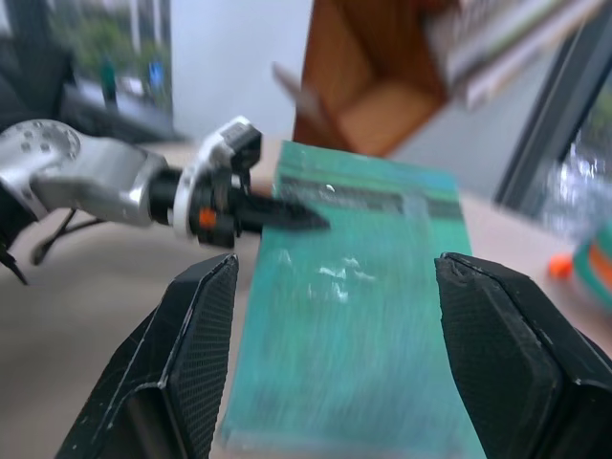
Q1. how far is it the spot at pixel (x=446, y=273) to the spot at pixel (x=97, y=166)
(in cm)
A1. 25.7 cm.

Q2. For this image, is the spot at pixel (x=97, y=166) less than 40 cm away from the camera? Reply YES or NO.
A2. YES.

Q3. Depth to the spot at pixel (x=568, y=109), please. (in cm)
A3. 68.8 cm.

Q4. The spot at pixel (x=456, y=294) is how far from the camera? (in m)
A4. 0.089 m.

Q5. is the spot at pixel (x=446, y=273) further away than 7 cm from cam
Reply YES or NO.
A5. YES.

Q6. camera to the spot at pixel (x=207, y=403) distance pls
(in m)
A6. 0.072 m.

